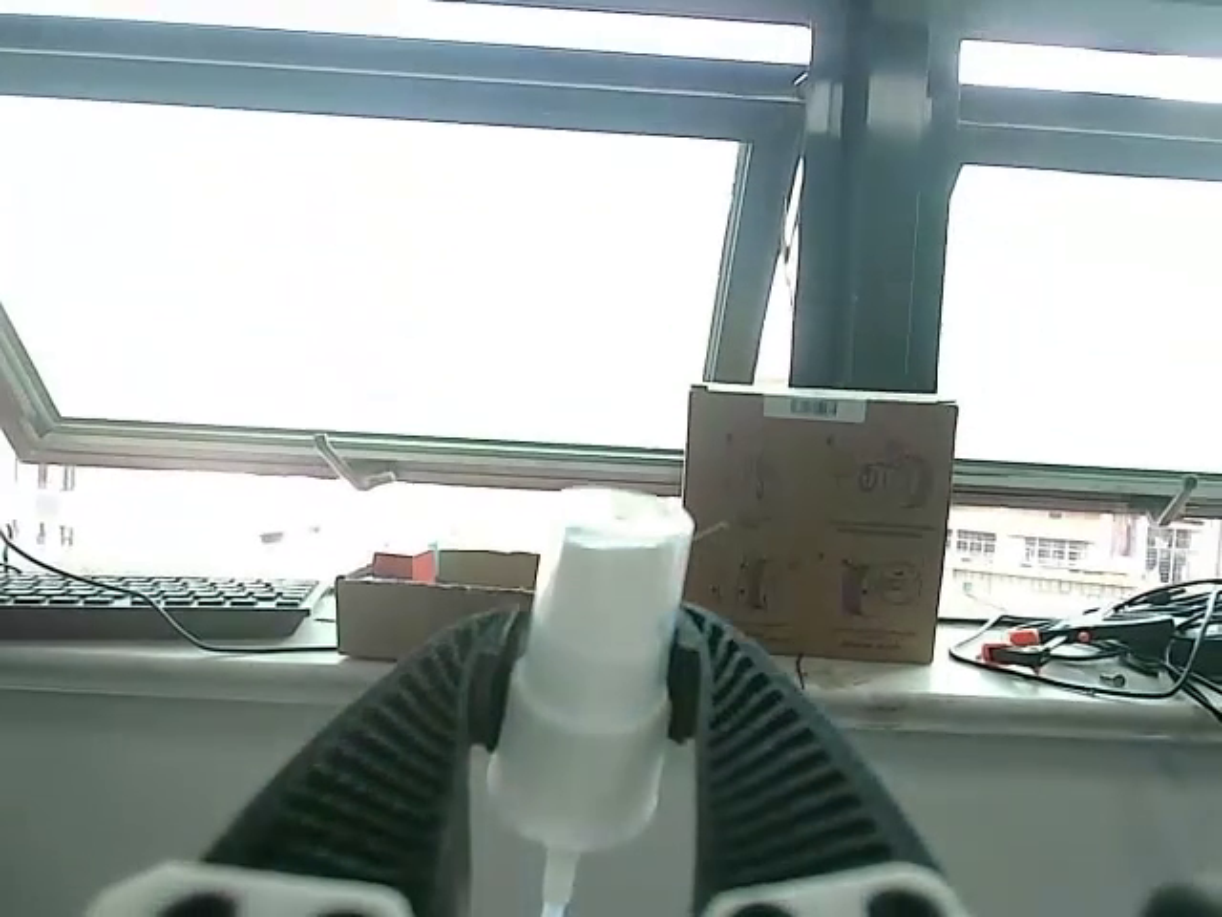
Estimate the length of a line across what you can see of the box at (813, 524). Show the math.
True size ≈ 18.3 cm
Edges: (804, 653), (824, 390)
Size in the image = √((824 − 804)² + (653 − 390)²) = 264 px
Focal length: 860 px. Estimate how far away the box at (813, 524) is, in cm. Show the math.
Distance = focal length × true size ÷ size in the image = 860 × 18.3 ÷ 264 = 59.6 cm
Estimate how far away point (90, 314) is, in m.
0.92
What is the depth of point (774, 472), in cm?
58.9
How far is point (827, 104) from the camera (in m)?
0.76
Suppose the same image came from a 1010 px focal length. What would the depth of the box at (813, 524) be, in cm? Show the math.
Distance = focal length × true size ÷ size in the image = 1010 × 18.3 ÷ 264 = 70.0 cm
